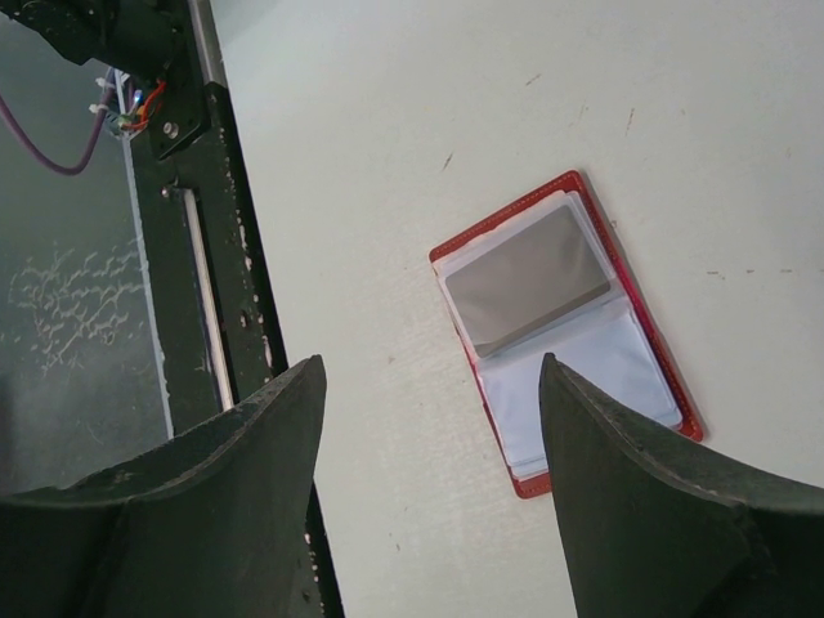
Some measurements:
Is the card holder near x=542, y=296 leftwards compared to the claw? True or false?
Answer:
False
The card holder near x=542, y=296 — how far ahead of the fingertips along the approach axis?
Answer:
The card holder near x=542, y=296: 11.7 centimeters.
